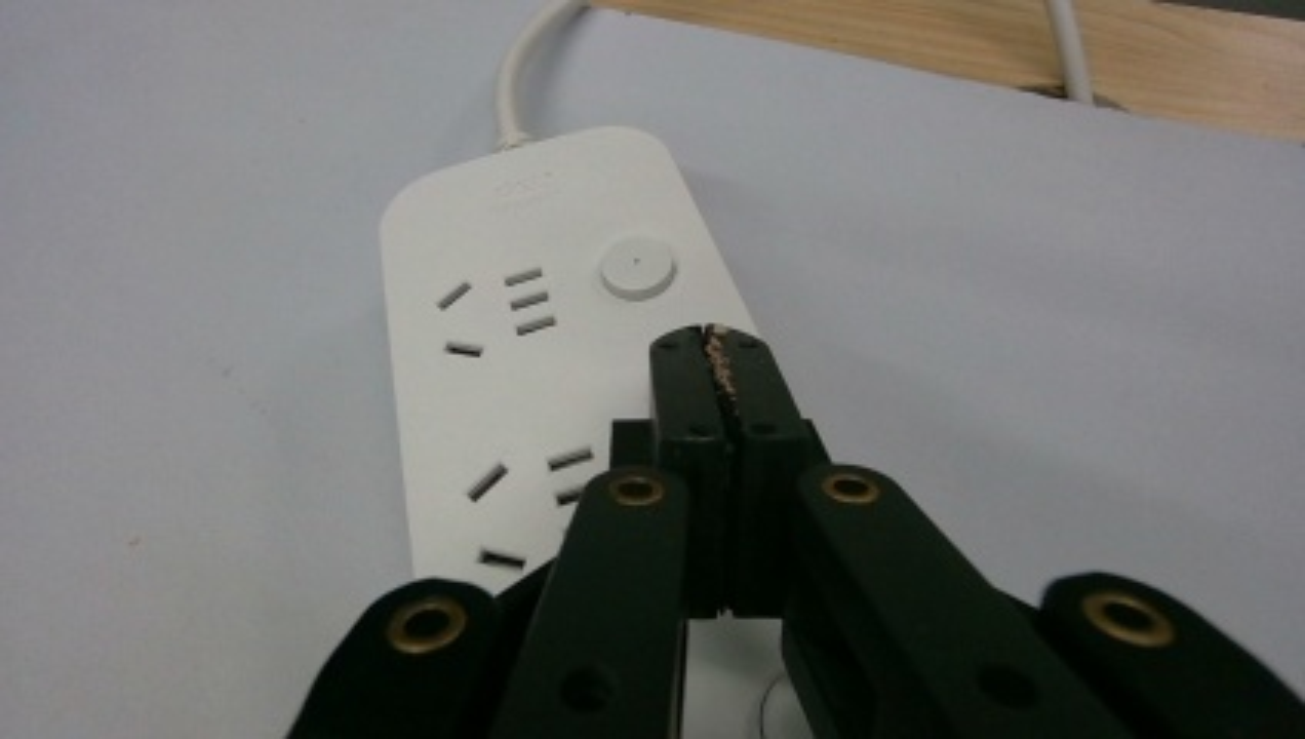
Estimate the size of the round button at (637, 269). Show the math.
Actual size ≈ 1.4 cm
Edge pixels: (601, 269), (675, 269)
Apparent size = 675 − 601 = 74 px
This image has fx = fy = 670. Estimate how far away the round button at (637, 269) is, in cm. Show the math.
Depth = focal length × actual size ÷ apparent size = 670 × 1.4 ÷ 74 = 12.7 cm
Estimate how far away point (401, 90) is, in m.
0.23
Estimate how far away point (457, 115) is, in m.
0.22
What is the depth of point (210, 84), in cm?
24.4
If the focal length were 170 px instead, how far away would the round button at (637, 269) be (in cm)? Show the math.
Depth = focal length × actual size ÷ apparent size = 170 × 1.4 ÷ 74 = 3.2 cm
